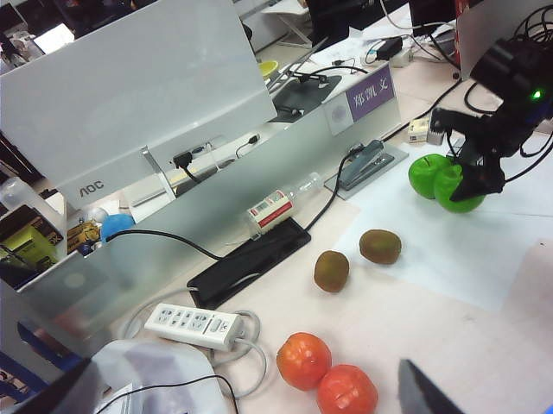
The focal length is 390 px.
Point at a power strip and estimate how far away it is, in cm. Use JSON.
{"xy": [192, 323], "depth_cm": 69.2}
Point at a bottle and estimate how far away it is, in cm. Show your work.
Position in the image: (276, 208)
Endpoints: (248, 226), (321, 177)
Size in pixels = sqrt((321 - 248)^2 + (226 - 177)^2) = 88 px
Physical size ≈ 19.6 cm
Distance = focal length * physical size / size in pixels = 390 * 19.6 / 88 = 86.9 cm
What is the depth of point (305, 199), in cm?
88.3
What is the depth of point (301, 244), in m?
0.791
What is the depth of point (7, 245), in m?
0.878
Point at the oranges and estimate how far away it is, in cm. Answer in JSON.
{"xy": [302, 359], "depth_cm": 53.8}
